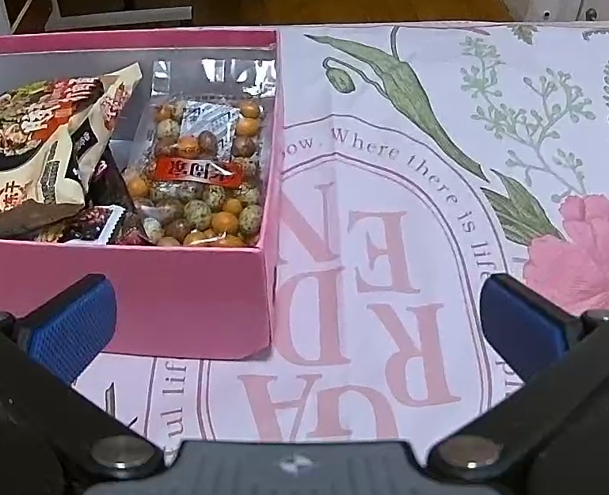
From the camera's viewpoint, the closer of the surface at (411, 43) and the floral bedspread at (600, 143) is the floral bedspread at (600, 143).
